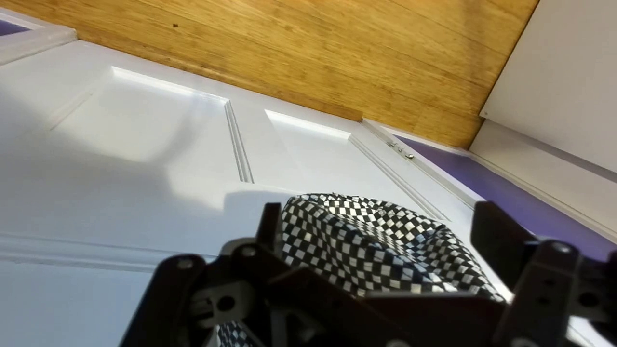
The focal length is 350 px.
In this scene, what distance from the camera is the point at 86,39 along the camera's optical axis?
1002 mm

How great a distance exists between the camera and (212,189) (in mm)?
460

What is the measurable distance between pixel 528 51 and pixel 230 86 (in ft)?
3.648

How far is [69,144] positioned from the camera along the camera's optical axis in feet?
1.486

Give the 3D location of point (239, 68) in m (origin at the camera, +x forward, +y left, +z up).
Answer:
(1.151, 0.234, 0.349)

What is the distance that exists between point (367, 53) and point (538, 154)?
0.693 metres

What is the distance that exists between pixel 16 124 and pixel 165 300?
0.491m

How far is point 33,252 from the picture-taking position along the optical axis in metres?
0.284

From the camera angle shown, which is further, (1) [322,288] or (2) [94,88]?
(2) [94,88]

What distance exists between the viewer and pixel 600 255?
0.801 meters

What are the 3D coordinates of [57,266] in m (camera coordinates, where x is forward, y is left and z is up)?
(0.288, 0.207, -0.074)

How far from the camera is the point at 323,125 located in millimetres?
1082

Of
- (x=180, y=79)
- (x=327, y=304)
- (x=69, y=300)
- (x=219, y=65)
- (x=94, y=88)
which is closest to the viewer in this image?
(x=327, y=304)

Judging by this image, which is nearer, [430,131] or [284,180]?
[284,180]

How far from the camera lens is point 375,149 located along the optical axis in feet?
3.345

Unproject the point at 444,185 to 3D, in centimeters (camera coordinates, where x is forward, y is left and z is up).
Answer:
(88.5, -33.3, -2.6)

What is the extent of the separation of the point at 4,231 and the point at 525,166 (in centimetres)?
141.5

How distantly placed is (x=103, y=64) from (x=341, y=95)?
2.474 feet

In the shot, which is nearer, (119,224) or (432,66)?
(119,224)

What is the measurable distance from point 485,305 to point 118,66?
0.983 metres

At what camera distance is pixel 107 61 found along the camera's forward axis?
2.848 ft

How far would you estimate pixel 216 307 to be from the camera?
4.46 inches

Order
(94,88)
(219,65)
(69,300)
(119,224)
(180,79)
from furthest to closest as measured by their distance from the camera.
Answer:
1. (219,65)
2. (180,79)
3. (94,88)
4. (119,224)
5. (69,300)
